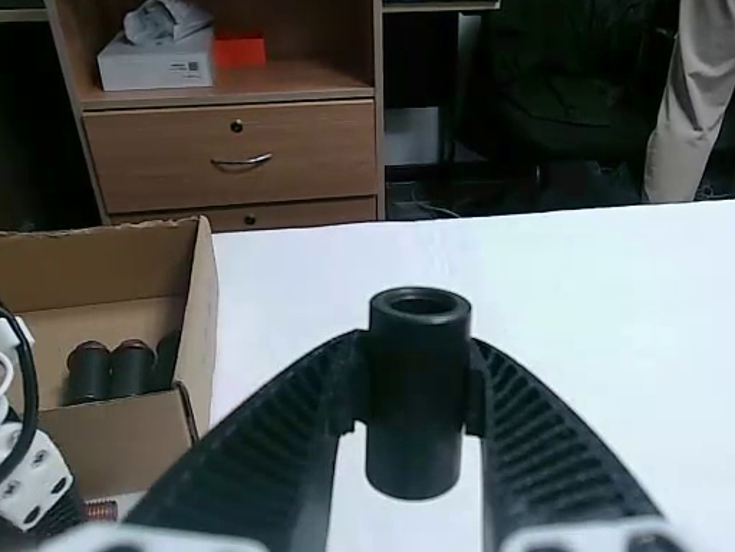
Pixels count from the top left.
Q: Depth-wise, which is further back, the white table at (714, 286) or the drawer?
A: The drawer
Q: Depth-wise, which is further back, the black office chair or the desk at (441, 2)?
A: The black office chair
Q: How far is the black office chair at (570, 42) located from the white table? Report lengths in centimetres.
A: 112.5cm
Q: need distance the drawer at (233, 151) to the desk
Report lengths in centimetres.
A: 49.4cm
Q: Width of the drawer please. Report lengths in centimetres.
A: 15.2cm
